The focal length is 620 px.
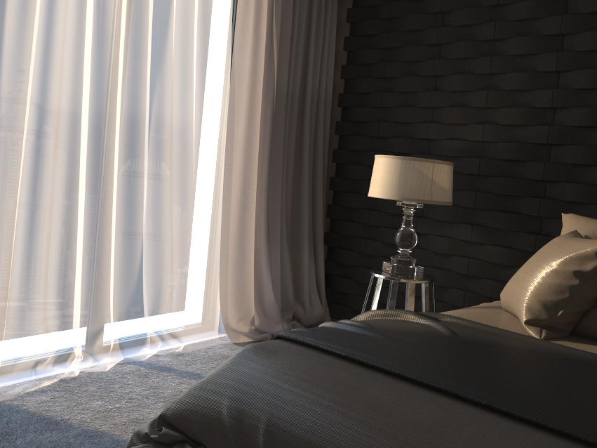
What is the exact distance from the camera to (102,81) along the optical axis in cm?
304

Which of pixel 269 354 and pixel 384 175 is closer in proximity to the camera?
pixel 269 354

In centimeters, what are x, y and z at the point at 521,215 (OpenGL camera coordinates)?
(125, 5, -338)

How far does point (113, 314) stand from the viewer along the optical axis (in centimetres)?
335

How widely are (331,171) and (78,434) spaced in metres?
2.61

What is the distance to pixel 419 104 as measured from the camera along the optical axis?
389 centimetres

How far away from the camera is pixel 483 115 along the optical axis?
3.58 meters

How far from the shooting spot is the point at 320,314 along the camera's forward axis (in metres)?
4.28

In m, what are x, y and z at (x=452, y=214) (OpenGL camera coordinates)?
(0.94, 0.06, -3.69)

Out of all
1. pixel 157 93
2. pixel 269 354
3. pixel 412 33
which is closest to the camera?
pixel 269 354

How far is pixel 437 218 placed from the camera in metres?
3.77

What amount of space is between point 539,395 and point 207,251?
260 cm

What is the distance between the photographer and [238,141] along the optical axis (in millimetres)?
3804

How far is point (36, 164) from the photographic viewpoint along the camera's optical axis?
2863mm

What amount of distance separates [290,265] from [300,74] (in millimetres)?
1288

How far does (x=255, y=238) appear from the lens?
401 centimetres

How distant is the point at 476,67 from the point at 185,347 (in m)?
2.40

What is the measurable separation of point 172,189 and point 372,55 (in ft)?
5.51

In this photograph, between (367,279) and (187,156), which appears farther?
(367,279)

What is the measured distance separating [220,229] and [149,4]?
1.36 m

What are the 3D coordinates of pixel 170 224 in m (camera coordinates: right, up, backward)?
(-0.71, 0.00, -3.48)

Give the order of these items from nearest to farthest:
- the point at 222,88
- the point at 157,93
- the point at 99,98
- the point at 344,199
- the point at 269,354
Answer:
1. the point at 269,354
2. the point at 99,98
3. the point at 157,93
4. the point at 222,88
5. the point at 344,199

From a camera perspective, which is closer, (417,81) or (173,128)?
(173,128)
